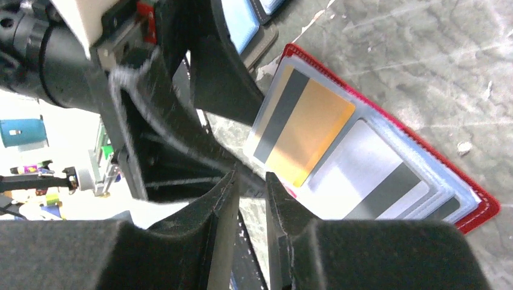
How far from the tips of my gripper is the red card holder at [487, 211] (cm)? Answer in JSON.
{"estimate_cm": 11.9}

